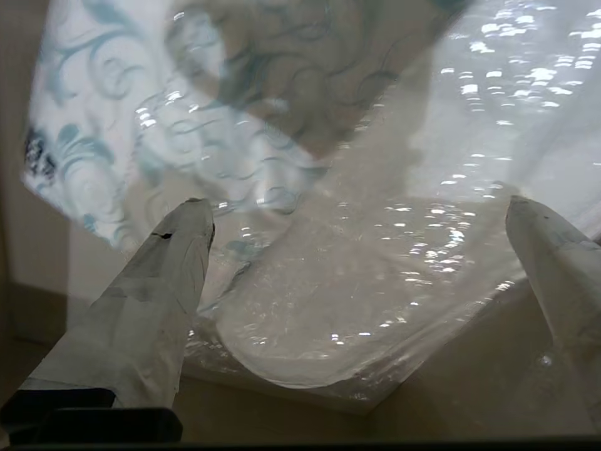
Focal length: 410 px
Is pixel (217, 349) less than 20 in from the camera? Answer yes or no.

Yes

Is pixel (136, 34) less than 3.1 in from the camera? Answer yes or no.

No

Is pixel (71, 230) less than 20 in from the camera? Answer yes or no.

Yes

Is pixel (456, 316) less than 4.9 in from the camera? Answer yes or no.

No

